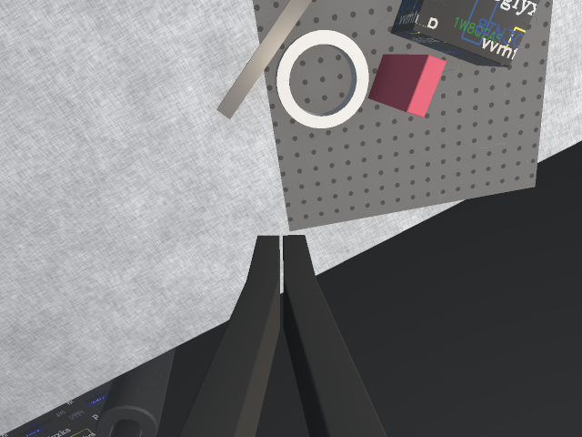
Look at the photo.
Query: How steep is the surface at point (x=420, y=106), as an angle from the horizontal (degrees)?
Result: 0
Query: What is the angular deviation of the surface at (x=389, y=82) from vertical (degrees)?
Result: 0
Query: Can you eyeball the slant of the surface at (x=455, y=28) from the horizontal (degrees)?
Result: 0
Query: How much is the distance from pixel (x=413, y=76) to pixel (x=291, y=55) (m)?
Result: 0.135
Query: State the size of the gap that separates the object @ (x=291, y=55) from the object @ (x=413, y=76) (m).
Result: 0.011
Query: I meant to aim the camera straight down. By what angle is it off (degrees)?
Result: 23
